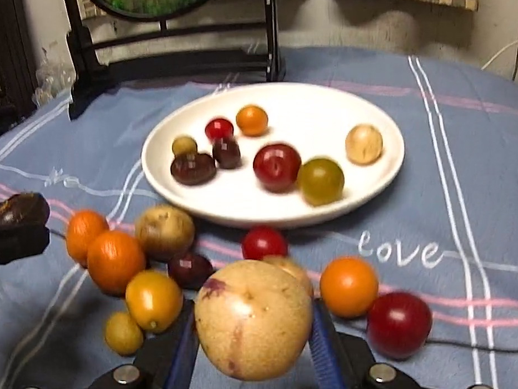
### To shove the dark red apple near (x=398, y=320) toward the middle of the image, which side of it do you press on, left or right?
Right

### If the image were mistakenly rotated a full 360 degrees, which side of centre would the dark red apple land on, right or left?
Right

